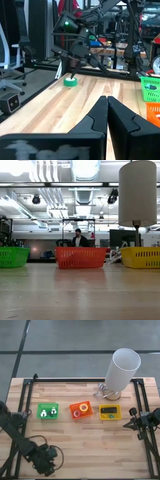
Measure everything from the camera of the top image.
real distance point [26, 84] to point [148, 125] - 283.7 centimeters.
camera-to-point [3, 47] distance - 189.3 centimeters.
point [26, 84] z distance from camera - 272.3 centimeters.
